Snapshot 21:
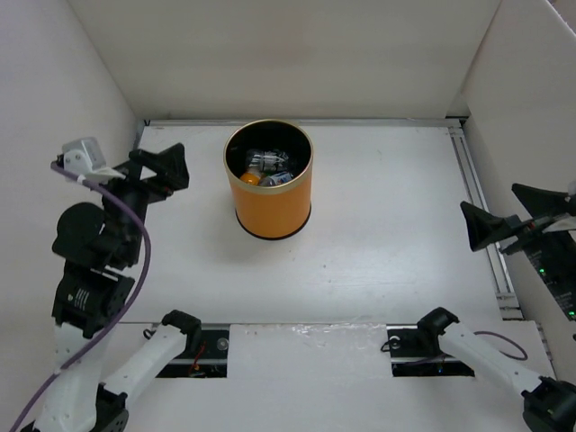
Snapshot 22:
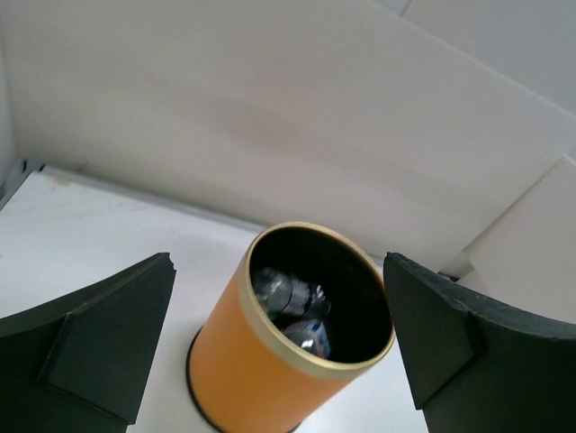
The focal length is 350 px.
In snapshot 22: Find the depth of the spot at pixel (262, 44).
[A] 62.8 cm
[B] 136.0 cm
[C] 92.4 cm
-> A
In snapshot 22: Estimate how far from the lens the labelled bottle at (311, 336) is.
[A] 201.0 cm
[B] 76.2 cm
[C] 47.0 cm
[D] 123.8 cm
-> C
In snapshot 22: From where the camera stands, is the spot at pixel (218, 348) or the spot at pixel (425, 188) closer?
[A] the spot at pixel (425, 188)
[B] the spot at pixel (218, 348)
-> B
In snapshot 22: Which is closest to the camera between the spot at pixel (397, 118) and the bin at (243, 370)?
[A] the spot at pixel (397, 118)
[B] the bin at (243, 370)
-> B
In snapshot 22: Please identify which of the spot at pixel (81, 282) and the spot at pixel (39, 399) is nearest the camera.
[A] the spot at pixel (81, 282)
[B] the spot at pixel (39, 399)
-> B
